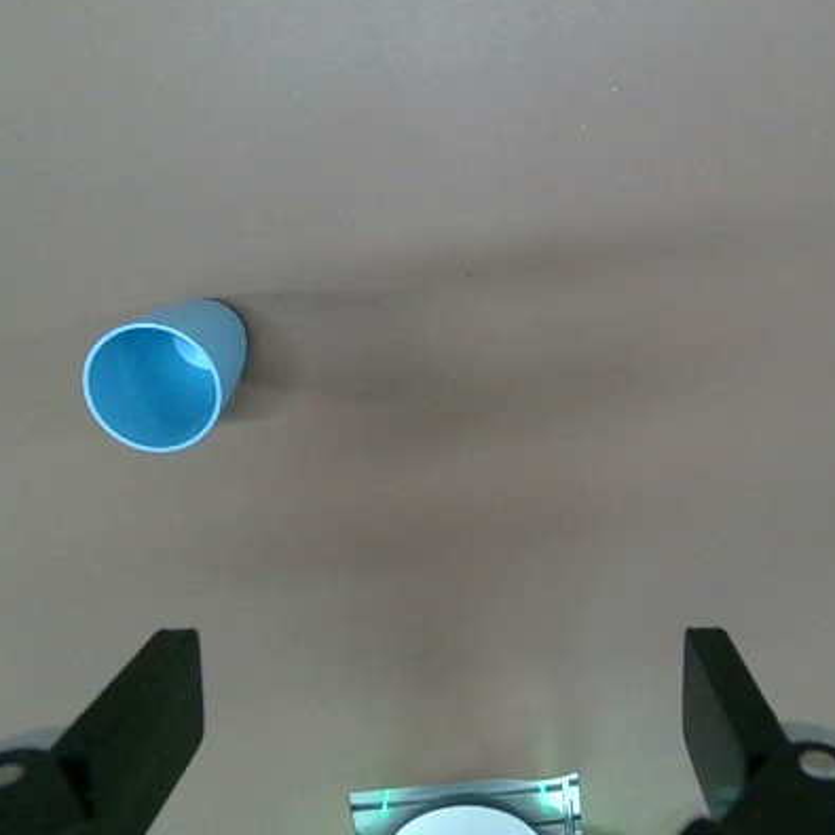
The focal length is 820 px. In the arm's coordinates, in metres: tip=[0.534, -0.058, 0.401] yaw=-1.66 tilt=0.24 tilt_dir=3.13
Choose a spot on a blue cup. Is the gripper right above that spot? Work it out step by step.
Blue cup: at (159, 379)
Spot straight below the gripper: (469, 235)
Offset right in the image ≈ -0.204 m
Offset up in the image ≈ -0.083 m
Image right, in the arm's axes = (cos(yaw), sin(yaw)) = (cos(-1.66), sin(-1.66)) = (-0.089, -0.996)
Image up, in the arm's axes = (-sin(yaw), cos(yaw)) = (0.996, -0.089)
Move = offset right · image right + offset up · image up = -0.204 · (-0.089, -0.996) + (-0.083) · (0.996, -0.089) = (-0.065, 0.211) m
Goal = tip + move = (0.534, -0.058) + (-0.065, 0.211) = (0.469, 0.153) m
Length of the move = √((-0.065)² + 0.211²) = 0.221 m
Lined up (within 0.02 m)? 0.221 ≥ 0.02, so no
